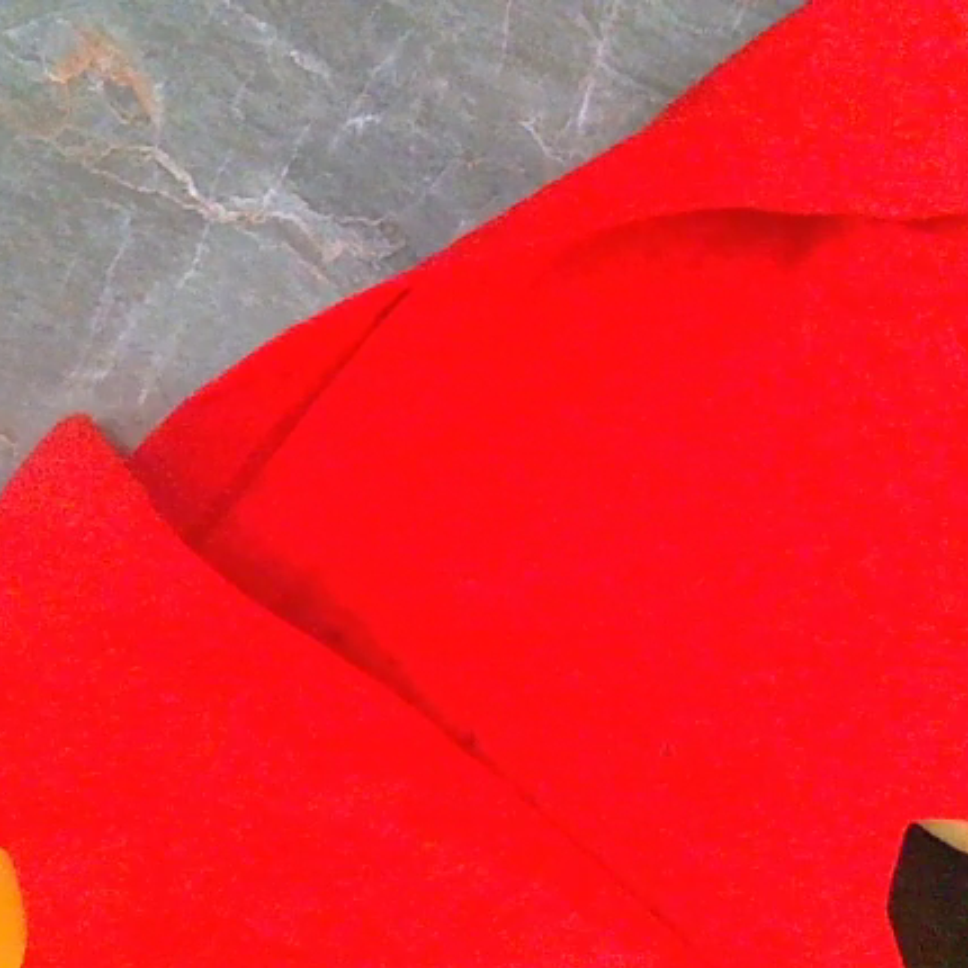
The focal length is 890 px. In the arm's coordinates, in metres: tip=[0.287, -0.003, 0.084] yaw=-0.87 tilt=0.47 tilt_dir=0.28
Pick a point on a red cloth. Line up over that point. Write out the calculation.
Red cloth: at (710, 527)
Going straight down, the gripper lands at: (381, 725)
Gap right in the image ≈ 0.067 m
Gap up in the image ≈ 0.034 m
Image right, in the arm's axes = (cos(yaw), sin(yaw)) = (cos(-0.87), sin(-0.87)) = (0.645, -0.764)
Image up, in the arm's axes = (-sin(yaw), cos(yaw)) = (0.764, 0.645)
Move = gap right × image right + gap up × image up = 0.067 × (0.645, -0.764) + 0.034 × (0.764, 0.645) = (0.069, -0.029) m
Goal = tip + move = (0.287, -0.003) + (0.069, -0.029) = (0.356, -0.032) m
Distance to move = √(0.069² + (-0.029)²) = 0.075 m
Lined up already (within 0.02 m)? 0.075 ≥ 0.02, so no
